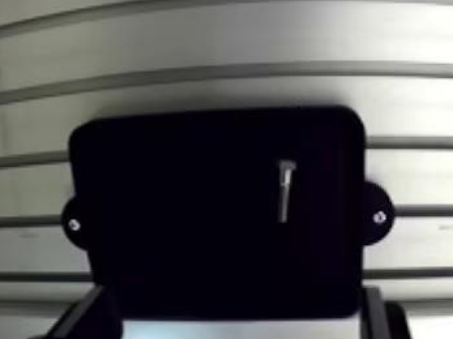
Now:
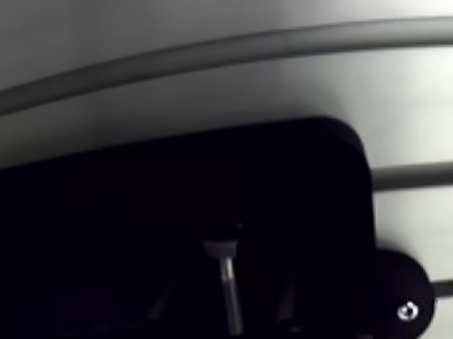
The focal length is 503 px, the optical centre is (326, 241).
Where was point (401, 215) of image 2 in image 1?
[379, 164]
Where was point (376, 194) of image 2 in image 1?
[367, 151]
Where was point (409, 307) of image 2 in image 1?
[380, 214]
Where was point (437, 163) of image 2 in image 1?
[401, 137]
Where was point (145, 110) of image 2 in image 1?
[253, 91]
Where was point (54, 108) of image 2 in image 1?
[199, 82]
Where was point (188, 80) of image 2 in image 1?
[279, 79]
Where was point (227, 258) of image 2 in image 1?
[288, 170]
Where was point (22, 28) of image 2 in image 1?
[190, 35]
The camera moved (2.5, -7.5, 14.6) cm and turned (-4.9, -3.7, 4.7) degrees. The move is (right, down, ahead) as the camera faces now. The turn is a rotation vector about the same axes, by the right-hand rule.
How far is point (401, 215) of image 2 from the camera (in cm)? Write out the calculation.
In image 1: (379, 164)
Lens distortion: small
With the camera's turn undone = (379, 164) rotated by (4.9, 3.7, -4.7) degrees = (405, 113)
Disparity in y = 113 − 215 = -102 px
Pixels from centre = 113 − 241 = -128 px
Depth = (focal length × move down − pixels from centre × move ahead) ÷ disparity = (503 × (-7.5) − (-128) × 14.6) ÷ (-102) = (-3772.5 − (-1868.8)) ÷ (-102) = -1903.7 ÷ (-102) = 18.7 cm
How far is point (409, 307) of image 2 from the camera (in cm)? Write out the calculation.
In image 1: (380, 214)
Lens distortion: small
With the camera's turn undone = (380, 214) rotated by (4.9, 3.7, -4.7) degrees = (410, 164)
Disparity in y = 164 − 307 = -143 px
Pixels from centre = 164 − 241 = -77 px
Depth = (focal length × move down − pixels from centre × move ahead) ÷ disparity = (503 × (-7.5) − (-77) × 14.6) ÷ (-143) = (-3772.5 − (-1124.2)) ÷ (-143) = -2648.3 ÷ (-143) = 18.5 cm
